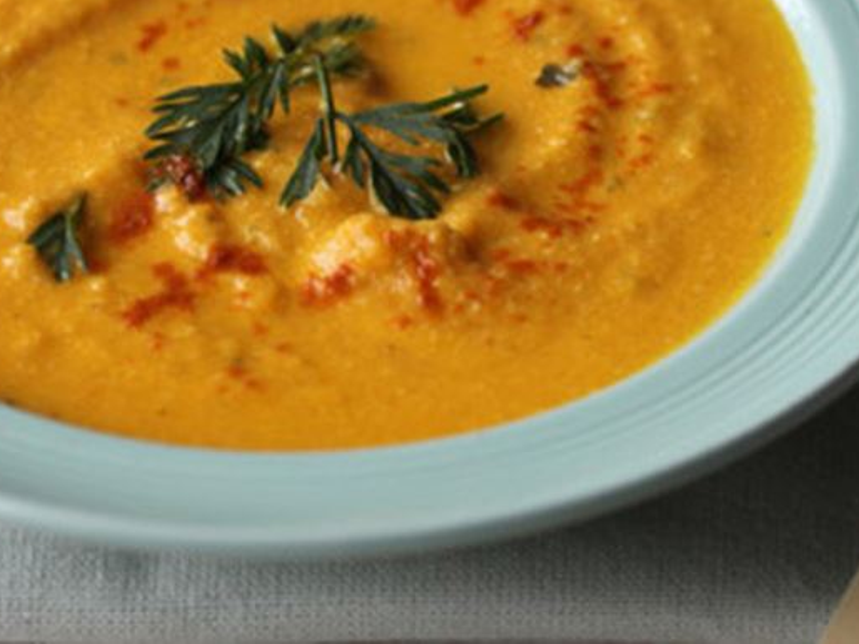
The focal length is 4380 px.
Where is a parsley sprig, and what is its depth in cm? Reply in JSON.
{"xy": [336, 130], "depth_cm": 55.0}
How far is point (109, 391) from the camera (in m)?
0.522
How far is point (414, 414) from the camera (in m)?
0.521
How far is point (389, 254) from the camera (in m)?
0.536
